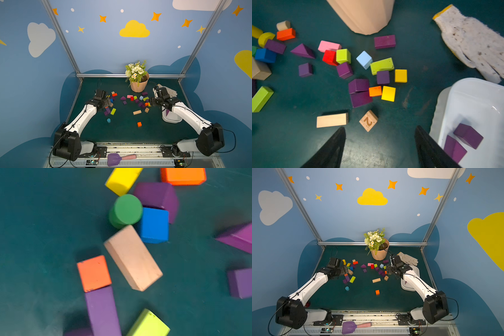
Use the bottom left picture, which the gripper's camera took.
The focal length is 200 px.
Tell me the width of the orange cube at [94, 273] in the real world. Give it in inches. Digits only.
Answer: 1.2
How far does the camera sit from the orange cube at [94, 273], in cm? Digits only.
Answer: 21.0
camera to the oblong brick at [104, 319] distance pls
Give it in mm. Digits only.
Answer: 205
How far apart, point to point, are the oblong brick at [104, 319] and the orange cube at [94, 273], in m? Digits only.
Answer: 0.044
